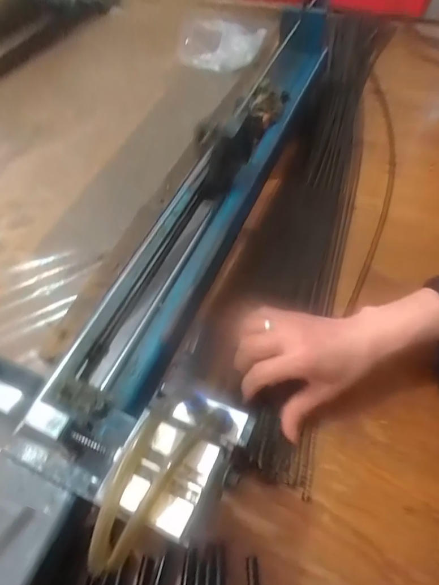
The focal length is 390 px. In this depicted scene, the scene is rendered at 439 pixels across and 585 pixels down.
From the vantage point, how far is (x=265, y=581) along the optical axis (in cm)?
31.9

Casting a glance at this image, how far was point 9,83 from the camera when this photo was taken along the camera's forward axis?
86.1 centimetres

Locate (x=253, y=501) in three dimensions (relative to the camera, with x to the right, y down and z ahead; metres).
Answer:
(0.030, 0.186, 0.349)

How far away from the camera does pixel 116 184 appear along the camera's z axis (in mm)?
612

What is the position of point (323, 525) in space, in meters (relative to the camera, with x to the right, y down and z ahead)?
(0.090, 0.200, 0.336)

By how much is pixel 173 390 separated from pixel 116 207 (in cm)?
41.0

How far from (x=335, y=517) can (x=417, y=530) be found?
6.8 cm

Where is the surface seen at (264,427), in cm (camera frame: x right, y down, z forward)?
(4.3, 12.8, 37.1)

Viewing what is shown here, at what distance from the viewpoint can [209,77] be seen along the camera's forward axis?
0.767 meters

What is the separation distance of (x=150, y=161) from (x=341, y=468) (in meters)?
0.716

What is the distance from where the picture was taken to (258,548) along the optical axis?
331mm

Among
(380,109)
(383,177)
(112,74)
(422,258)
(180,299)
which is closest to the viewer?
(180,299)

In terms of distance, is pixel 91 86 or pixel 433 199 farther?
pixel 91 86

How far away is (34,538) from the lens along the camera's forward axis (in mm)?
275

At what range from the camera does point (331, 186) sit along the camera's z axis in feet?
2.335

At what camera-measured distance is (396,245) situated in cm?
51.4

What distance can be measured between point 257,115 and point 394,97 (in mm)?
306

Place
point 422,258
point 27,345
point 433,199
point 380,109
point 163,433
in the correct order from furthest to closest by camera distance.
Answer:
point 380,109 > point 433,199 > point 422,258 > point 27,345 > point 163,433

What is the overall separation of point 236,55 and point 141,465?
77.8cm

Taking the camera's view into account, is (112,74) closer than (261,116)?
No

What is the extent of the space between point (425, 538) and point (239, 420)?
8.02 inches

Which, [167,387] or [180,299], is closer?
[167,387]

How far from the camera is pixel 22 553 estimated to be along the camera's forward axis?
271mm
